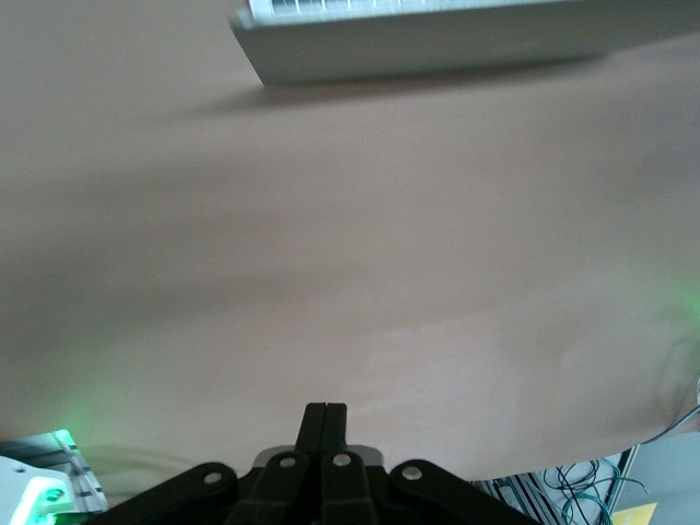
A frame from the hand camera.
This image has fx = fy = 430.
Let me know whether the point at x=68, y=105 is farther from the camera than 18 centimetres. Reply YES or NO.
YES
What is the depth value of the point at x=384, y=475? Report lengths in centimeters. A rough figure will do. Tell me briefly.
Close to 12 centimetres.
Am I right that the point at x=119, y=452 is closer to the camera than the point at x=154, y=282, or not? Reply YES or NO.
NO
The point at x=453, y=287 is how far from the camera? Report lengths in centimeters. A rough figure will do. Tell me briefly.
Maybe 47 centimetres.
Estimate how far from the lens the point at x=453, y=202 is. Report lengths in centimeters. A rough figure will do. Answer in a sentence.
It's about 41 centimetres away.
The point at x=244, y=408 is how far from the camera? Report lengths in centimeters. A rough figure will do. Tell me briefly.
Roughly 50 centimetres.
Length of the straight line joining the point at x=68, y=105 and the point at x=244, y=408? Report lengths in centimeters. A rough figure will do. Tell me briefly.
Just about 36 centimetres.
